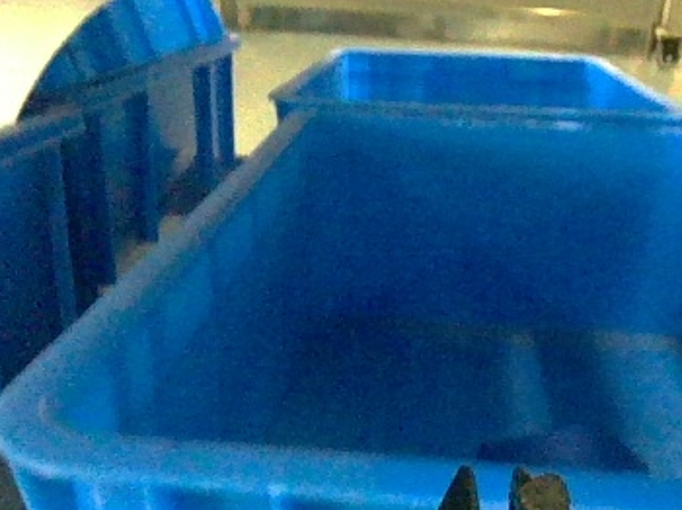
pixel column 380, row 86 z distance from camera	98 cm
pixel column 47, row 182 z distance from camera	51 cm
pixel column 88, row 102 z distance from camera	58 cm
pixel column 291, row 172 z distance from camera	47 cm
